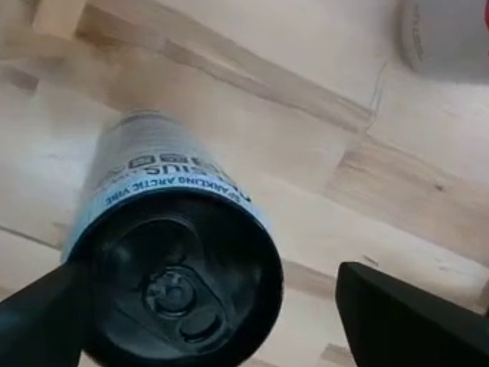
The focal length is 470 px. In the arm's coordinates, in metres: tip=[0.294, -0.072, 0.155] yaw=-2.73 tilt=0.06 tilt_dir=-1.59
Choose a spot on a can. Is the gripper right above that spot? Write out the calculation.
Can: pixel (171, 239)
Spot straight below the gripper: (221, 271)
Error right in the image: about -0.013 m
Error up in the image: about 0.009 m
Image right, in the arm's axes = (cos(yaw), sin(yaw)) = (cos(-2.73), sin(-2.73)) = (-0.916, -0.400)
Image up, in the arm's axes = (-sin(yaw), cos(yaw)) = (0.400, -0.916)
Move = error right * image right + error up * image up = -0.013 * (-0.916, -0.400) + 0.009 * (0.400, -0.916) = (0.016, -0.003) m
New position = tip + move = (0.294, -0.072) + (0.016, -0.003) = (0.310, -0.075) m
Length of the move = sqrt(0.016^2 + (-0.003)^2) = 0.016 m
Lined up (within 0.02 m)? 0.016 < 0.02, so yes
